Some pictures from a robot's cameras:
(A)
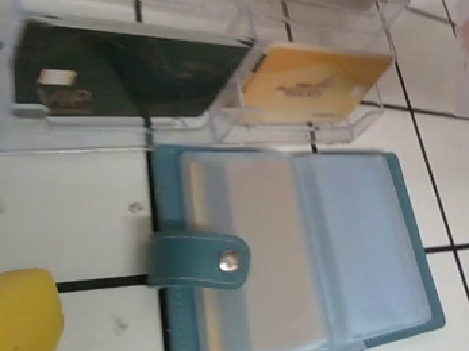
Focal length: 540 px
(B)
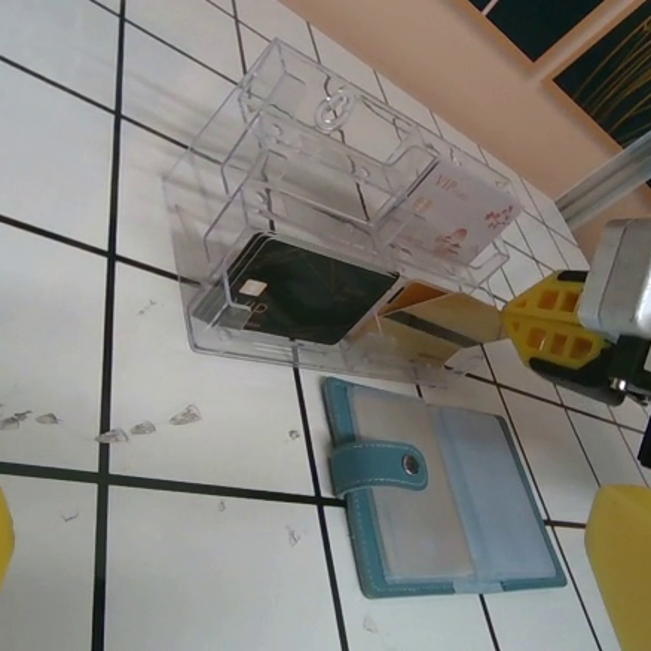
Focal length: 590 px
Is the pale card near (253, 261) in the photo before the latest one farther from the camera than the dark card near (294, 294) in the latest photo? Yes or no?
no

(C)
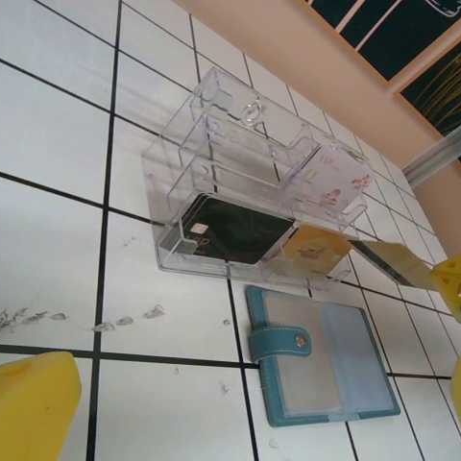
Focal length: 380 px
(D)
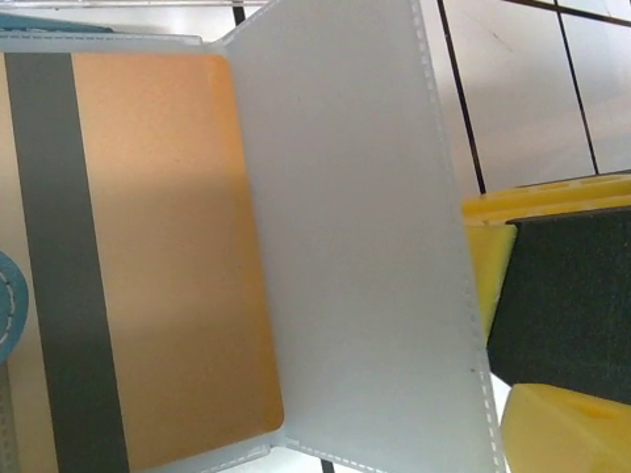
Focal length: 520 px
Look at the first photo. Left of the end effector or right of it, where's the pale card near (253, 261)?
left

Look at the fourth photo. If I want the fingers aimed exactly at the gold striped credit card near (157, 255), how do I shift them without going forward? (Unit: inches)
left by 0.8 inches, then up by 0.6 inches

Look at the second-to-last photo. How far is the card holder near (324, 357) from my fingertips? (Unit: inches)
9.0 inches

